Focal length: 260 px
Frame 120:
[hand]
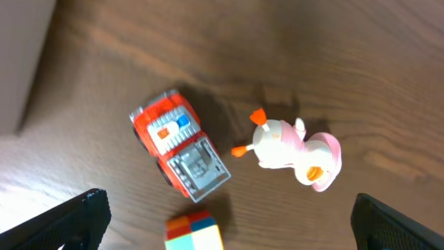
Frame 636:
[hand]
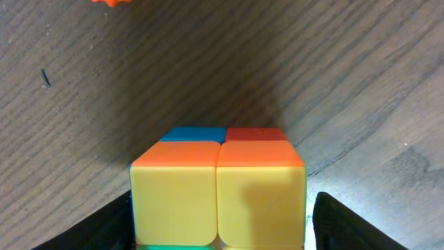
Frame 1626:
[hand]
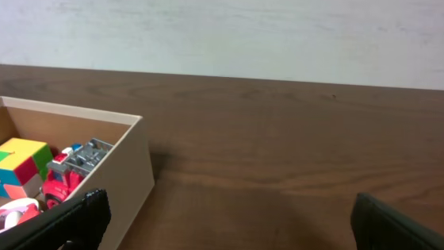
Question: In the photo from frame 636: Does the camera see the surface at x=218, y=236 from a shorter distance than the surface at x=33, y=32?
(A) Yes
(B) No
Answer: A

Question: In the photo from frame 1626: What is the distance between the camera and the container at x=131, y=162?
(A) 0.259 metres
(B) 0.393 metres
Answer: A

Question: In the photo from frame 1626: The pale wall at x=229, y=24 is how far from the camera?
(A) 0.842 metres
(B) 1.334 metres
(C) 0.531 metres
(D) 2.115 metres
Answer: C

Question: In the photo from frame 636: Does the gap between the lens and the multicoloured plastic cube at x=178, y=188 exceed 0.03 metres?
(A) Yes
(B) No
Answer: A

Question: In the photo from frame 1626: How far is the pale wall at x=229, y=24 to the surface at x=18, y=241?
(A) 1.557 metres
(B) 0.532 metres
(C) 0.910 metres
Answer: B

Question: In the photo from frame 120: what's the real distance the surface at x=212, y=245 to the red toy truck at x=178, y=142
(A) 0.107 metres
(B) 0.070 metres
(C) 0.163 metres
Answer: A

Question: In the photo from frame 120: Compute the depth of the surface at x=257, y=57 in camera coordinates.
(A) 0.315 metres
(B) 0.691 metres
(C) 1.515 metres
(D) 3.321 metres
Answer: A

